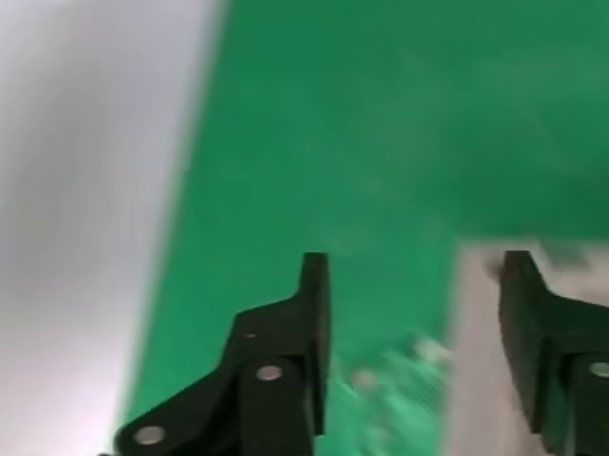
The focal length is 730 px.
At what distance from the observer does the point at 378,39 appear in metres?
0.276

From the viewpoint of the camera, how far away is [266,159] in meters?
0.273

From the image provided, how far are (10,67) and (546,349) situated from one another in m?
0.504

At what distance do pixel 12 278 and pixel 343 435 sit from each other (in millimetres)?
302

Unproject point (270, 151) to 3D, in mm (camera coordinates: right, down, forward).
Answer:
(-12, -28, 274)

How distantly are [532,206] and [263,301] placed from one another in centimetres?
9.5

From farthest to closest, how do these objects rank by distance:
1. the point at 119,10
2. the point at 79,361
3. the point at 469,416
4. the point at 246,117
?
the point at 119,10, the point at 79,361, the point at 246,117, the point at 469,416

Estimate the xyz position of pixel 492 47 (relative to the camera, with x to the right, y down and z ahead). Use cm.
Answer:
(6.7, -6.4, 25.5)

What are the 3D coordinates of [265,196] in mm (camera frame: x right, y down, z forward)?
(-14, -11, 267)

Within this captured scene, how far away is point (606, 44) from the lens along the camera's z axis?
0.238m

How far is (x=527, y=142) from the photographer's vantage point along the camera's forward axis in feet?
0.771

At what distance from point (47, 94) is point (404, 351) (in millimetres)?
377

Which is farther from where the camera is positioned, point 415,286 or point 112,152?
point 112,152

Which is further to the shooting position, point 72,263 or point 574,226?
point 72,263

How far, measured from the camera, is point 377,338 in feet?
0.749

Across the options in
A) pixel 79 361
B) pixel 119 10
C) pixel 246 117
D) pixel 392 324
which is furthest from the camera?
pixel 119 10

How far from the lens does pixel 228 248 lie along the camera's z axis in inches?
10.39

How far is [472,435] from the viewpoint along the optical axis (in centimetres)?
19.5

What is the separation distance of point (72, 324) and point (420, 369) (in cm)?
26.3

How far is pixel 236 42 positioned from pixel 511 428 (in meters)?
0.190

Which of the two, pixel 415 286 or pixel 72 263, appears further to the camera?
pixel 72 263

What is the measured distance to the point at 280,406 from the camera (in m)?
0.110

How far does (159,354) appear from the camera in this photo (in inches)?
10.13
